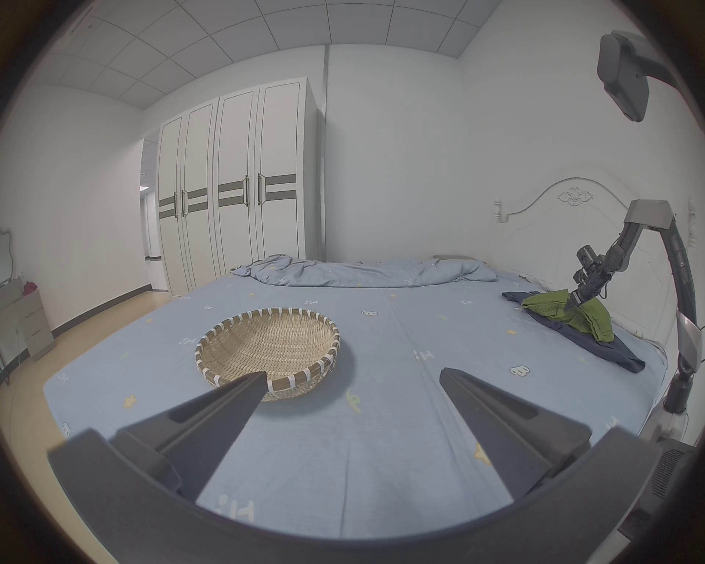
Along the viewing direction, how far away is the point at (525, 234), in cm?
Approximately 98.2 cm
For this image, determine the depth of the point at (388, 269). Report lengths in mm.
Approximately 990 mm
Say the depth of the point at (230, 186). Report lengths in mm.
Approximately 1223 mm
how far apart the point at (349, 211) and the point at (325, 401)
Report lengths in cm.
Approximately 173.1 cm
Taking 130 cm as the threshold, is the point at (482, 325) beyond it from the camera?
No
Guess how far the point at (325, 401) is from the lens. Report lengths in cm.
Approximately 28.7 cm
